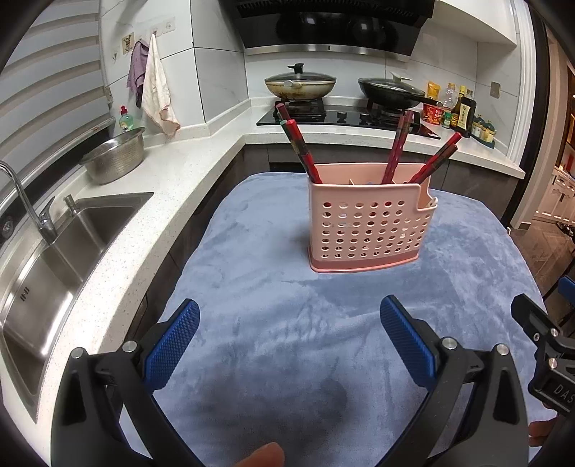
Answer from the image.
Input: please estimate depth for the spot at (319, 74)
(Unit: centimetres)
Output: About 78.2cm from the camera.
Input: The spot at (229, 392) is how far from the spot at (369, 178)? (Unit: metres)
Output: About 0.331m, straight-line.
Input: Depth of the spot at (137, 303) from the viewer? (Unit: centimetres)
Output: Roughly 27.2cm from the viewpoint.
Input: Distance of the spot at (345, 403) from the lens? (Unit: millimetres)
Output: That's 182mm.
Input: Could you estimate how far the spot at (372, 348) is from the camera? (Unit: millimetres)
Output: Looks like 227mm.
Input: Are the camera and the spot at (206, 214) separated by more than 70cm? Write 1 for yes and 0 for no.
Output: 0
